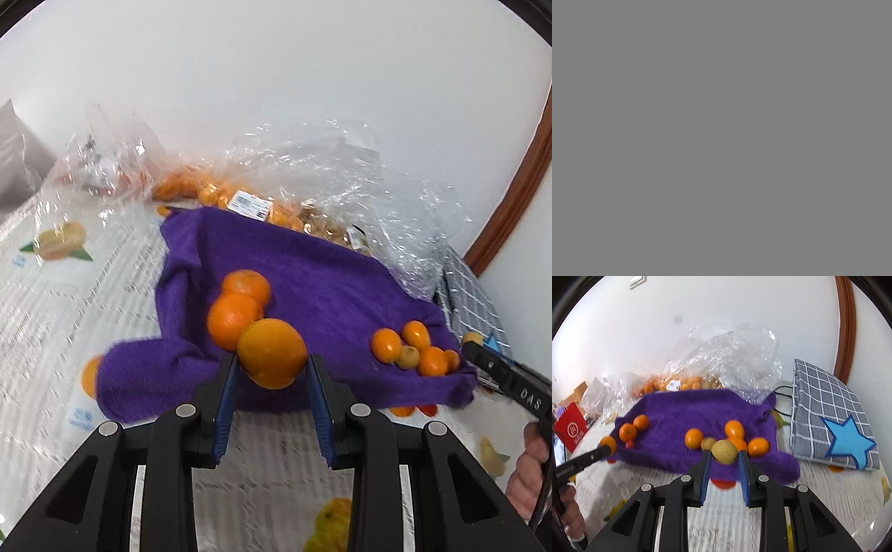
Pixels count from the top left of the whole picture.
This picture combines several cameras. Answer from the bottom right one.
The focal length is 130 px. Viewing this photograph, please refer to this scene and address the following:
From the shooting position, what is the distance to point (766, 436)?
0.199m

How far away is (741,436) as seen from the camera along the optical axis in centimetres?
21.1

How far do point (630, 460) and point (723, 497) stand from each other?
0.176m

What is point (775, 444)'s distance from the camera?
0.177 meters

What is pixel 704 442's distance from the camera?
0.201m

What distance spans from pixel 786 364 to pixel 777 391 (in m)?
0.168

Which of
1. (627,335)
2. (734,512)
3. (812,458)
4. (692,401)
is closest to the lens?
(734,512)

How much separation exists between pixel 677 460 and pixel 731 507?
9.7 cm

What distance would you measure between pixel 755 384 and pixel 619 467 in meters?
0.350

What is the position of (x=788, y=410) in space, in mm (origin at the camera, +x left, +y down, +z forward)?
(-159, -24, 296)

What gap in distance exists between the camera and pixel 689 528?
0.117m

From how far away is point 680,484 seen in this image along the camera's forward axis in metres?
0.069

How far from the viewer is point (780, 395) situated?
34.7cm

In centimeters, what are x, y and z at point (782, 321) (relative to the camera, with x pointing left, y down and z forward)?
(-19.6, -34.0, 31.9)

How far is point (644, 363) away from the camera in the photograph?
45.7 cm

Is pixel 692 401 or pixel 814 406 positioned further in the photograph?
pixel 692 401

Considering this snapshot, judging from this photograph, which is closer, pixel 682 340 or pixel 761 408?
pixel 761 408

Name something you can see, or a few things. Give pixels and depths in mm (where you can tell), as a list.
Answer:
- small red fruit [630, 444]: 206 mm
- small yellow-brown fruit [724, 451]: 112 mm
- large oranges [628, 432]: 214 mm
- similar yellow-brown fruit [708, 443]: 197 mm
- small oranges [734, 429]: 216 mm
- red paper bag [571, 429]
